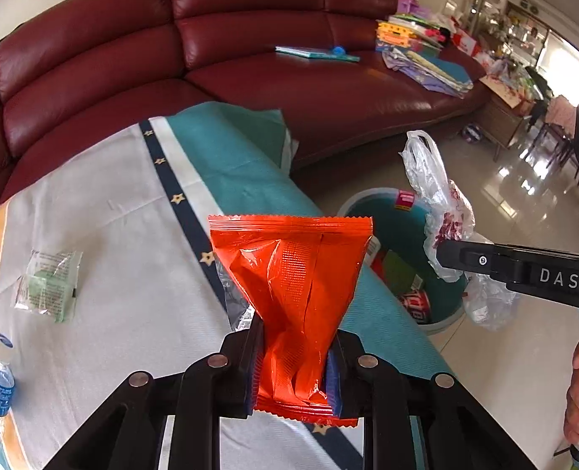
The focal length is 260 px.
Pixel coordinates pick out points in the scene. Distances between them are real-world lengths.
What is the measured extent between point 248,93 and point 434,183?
567 mm

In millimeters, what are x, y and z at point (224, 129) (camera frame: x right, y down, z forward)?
(-96, -157, 351)

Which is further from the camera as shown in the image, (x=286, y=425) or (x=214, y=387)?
(x=286, y=425)

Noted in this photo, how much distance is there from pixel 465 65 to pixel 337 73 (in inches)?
41.86

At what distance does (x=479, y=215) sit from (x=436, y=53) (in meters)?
0.960

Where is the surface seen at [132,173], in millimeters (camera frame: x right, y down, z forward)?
(-211, -86, 296)

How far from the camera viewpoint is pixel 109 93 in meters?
0.590

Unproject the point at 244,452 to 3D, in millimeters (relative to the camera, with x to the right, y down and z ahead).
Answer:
(-34, 161, 139)

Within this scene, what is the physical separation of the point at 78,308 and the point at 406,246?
50.4 cm

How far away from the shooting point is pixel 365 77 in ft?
2.382

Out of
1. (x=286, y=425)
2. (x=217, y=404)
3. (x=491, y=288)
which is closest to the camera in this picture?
(x=217, y=404)

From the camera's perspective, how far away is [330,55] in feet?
2.557

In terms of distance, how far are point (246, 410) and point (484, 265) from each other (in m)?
0.145

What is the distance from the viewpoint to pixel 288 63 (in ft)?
2.392

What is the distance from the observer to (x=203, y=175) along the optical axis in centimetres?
29.6

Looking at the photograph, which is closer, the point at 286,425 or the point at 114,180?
the point at 286,425

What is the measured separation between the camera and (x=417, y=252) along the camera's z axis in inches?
16.99

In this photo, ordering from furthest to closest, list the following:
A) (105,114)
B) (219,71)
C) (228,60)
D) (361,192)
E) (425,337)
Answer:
(228,60), (219,71), (105,114), (361,192), (425,337)

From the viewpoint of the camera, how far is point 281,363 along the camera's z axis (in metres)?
0.093

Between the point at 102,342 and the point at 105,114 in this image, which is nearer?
the point at 102,342

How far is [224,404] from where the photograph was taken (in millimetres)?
62

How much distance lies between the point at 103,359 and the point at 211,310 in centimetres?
11.5

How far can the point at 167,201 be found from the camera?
0.883 feet
